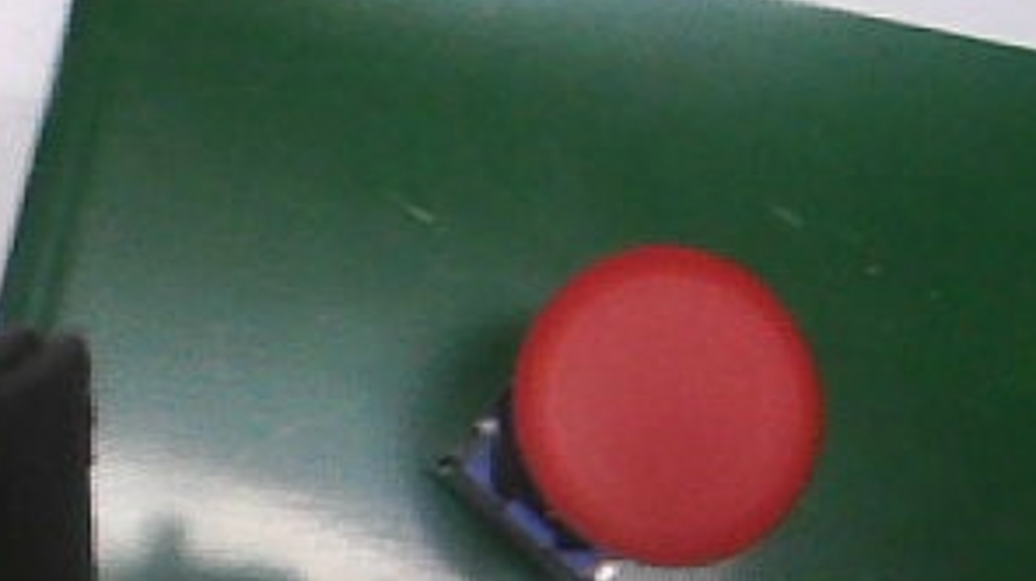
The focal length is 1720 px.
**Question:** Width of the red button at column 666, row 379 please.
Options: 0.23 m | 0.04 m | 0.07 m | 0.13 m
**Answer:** 0.04 m

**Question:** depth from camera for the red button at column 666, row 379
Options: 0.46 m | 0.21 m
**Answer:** 0.21 m

